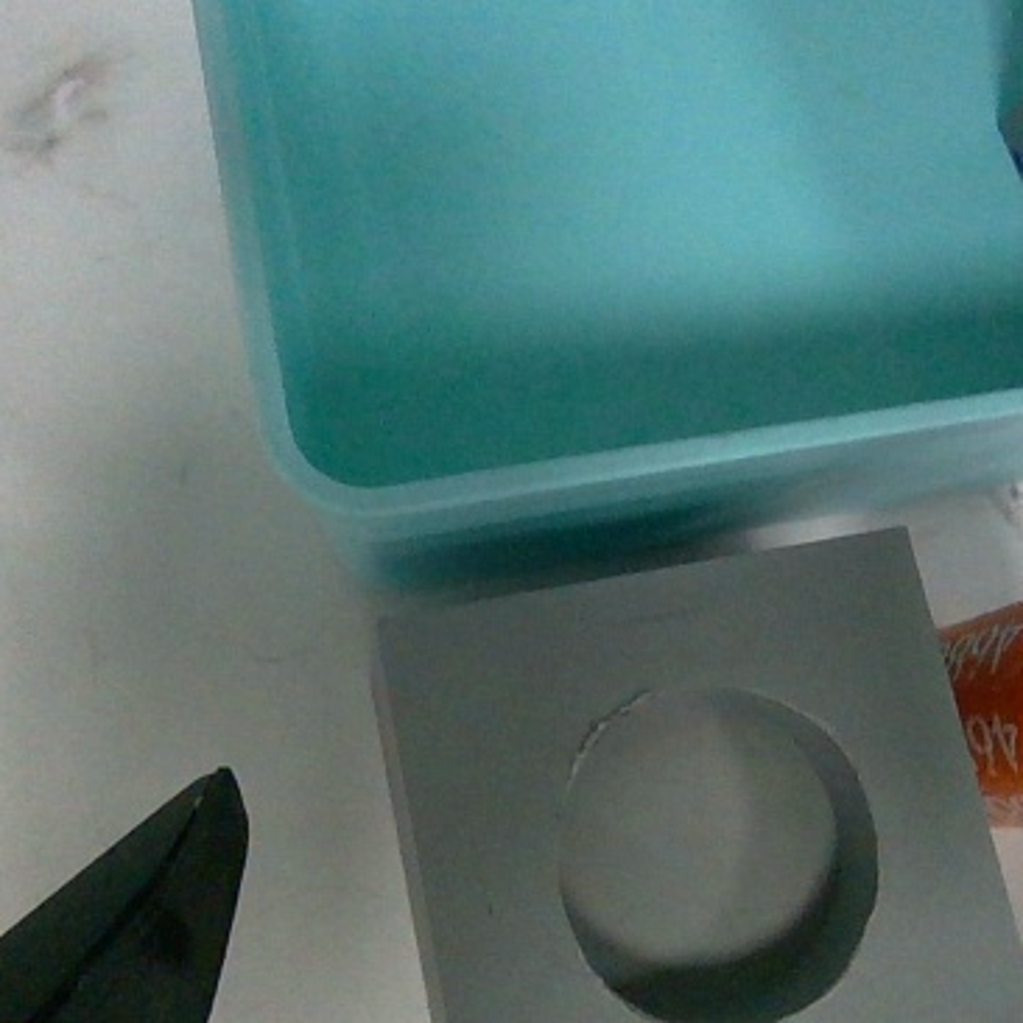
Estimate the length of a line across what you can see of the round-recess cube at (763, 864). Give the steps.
Real size ≈ 8.8 cm
Endpoints: (417, 930), (986, 823)
Apparent size = √((986 - 417)² + (930 - 823)²) = 579 px
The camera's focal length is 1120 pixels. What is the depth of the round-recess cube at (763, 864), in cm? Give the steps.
Depth = focal length × real size / apparent size = 1120 × 8.8 / 579 = 17.0 cm
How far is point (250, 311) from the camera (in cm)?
15.0
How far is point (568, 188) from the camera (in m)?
0.275
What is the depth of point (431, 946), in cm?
15.6
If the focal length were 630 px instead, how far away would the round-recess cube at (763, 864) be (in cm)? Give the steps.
Depth = focal length × real size / apparent size = 630 × 8.8 / 579 = 9.6 cm
